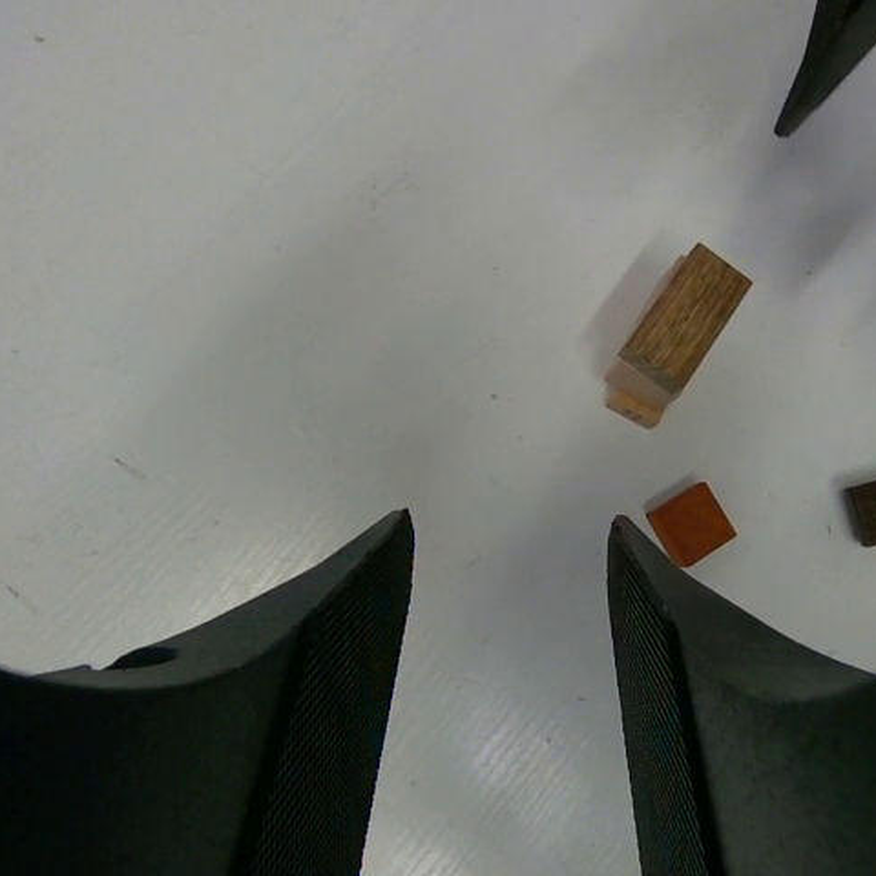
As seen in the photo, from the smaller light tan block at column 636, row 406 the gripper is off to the left.
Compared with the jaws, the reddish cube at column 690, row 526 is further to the right in the image.
